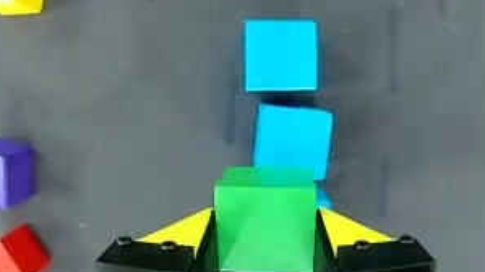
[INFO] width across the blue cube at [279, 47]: 2.9 centimeters
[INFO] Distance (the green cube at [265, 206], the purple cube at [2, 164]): 14.1 centimeters
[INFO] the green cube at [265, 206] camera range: 9.3 centimeters
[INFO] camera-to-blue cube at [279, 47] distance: 14.1 centimeters
